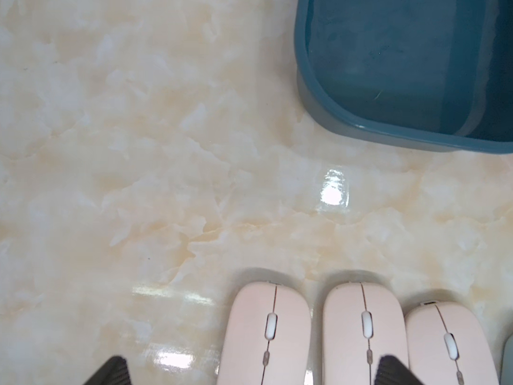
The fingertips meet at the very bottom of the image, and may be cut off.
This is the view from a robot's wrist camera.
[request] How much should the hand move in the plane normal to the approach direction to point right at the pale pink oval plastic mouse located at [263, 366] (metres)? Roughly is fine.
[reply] The in-plane displacement from the gripper axis to the pale pink oval plastic mouse located at [263, 366] amounts to 0.01 m right and 0.10 m down.
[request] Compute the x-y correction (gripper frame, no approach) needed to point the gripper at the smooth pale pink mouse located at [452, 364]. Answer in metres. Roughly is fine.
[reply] To line the gripper up with the smooth pale pink mouse located at [452, 364] in its own frame, it should move 0.13 m right and 0.10 m down.
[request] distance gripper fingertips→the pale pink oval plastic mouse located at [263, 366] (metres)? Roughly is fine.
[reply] Right now, the pale pink oval plastic mouse located at [263, 366] is 0.12 m from the gripper tips.
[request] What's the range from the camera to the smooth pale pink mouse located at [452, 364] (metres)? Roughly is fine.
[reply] The camera sees the smooth pale pink mouse located at [452, 364] at a depth of 0.21 m.
